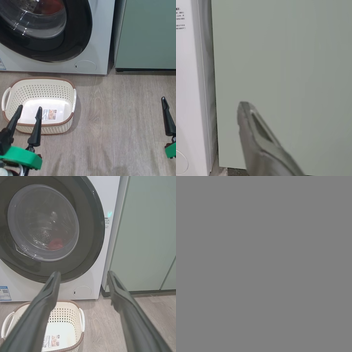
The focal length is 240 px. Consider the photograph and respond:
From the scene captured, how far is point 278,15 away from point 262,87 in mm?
173

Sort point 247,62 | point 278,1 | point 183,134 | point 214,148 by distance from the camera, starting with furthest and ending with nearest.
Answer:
point 214,148 > point 183,134 > point 247,62 > point 278,1

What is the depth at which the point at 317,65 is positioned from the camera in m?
0.59

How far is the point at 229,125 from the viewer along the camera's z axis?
2.152 ft

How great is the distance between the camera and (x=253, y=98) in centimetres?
62.1

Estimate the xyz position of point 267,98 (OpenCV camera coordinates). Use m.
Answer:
(0.006, 0.025, 0.622)

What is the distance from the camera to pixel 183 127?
0.65m

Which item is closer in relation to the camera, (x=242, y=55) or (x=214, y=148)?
(x=242, y=55)

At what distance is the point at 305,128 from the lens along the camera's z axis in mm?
667

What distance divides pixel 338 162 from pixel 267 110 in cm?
24.0

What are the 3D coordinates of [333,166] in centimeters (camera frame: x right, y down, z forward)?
(17.4, 20.5, 72.9)

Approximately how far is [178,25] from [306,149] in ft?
1.50

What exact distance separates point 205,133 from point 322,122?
302 millimetres

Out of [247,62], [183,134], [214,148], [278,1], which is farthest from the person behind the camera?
[214,148]

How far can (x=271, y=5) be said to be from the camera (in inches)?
20.37

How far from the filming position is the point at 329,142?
0.69 m

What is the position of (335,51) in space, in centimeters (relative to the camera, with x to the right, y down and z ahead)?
(14.7, -7.9, 57.5)

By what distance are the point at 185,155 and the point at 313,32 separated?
0.48 meters

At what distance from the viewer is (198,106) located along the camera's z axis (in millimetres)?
617

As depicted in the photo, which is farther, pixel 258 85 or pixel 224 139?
pixel 224 139

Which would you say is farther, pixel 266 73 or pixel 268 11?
pixel 266 73

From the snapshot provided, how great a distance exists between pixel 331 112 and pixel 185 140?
38.3 centimetres

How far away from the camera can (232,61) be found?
57.0 cm
